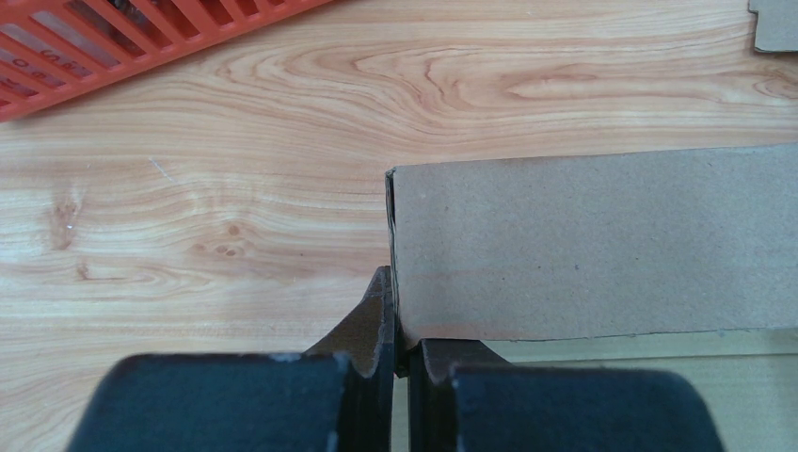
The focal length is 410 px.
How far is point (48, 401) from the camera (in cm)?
18.6
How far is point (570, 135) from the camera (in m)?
0.20
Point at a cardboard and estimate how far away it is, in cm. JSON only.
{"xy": [622, 244], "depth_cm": 9.5}
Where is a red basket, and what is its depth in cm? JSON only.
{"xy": [78, 44], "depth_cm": 18.7}
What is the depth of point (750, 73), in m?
0.21
